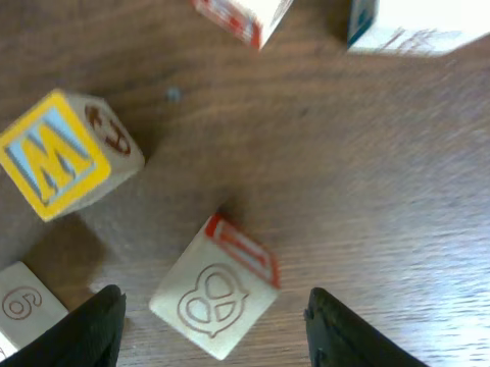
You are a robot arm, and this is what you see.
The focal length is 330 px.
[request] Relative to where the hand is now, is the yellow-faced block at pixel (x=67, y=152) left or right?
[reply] Left
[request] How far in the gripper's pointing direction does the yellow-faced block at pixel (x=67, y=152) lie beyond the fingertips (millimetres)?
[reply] 24 millimetres
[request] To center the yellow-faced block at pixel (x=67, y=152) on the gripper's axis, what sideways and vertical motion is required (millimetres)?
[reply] Left: 45 millimetres, up: 37 millimetres
